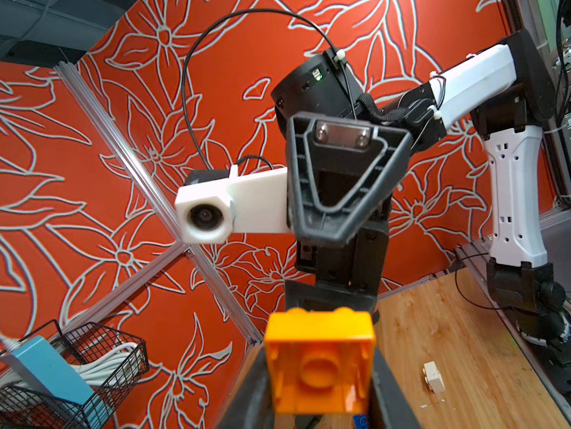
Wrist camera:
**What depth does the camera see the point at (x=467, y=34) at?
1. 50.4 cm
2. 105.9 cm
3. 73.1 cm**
1. 50.4 cm

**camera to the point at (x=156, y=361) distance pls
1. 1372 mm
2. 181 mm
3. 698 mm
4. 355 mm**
3. 698 mm

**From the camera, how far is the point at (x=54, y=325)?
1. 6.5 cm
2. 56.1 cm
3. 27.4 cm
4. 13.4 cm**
2. 56.1 cm

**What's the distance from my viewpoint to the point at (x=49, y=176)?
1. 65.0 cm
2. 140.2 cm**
1. 65.0 cm

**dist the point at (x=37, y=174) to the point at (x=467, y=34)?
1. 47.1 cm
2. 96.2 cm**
2. 96.2 cm

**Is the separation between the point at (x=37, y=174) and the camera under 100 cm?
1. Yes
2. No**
1. Yes

